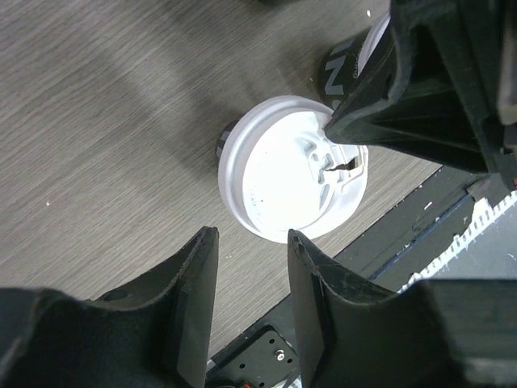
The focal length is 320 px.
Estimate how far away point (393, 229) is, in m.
0.365
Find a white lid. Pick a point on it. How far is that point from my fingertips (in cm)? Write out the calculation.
Where the fingertips would meet: pixel (252, 234), depth ≈ 14.9 cm
White lid: pixel (279, 186), depth ≈ 17.7 cm
Forward = object depth − fingertip depth = 17.7 − 14.9 = 2.8 cm
Right of the fingertips ≈ 1.4 cm
Down from the fingertips ≈ -2.3 cm
Distance = √(forward² + right² + down²) = √(2.8² + 1.4² + (-2.3)²) = 3.9 cm
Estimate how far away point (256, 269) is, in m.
0.318
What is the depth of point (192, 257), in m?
0.104
